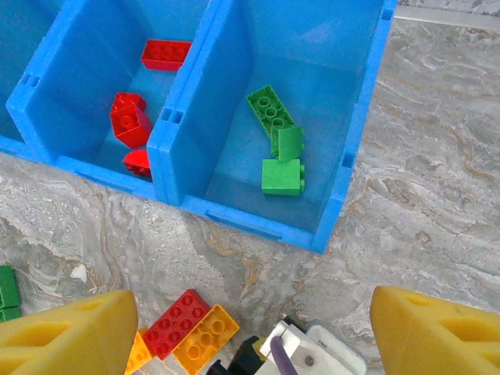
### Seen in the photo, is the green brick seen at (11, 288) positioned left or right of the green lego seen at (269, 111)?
left

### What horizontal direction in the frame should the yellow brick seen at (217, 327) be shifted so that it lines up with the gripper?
right

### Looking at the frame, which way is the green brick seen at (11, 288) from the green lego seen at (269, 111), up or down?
down

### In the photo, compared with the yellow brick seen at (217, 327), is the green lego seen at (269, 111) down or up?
up

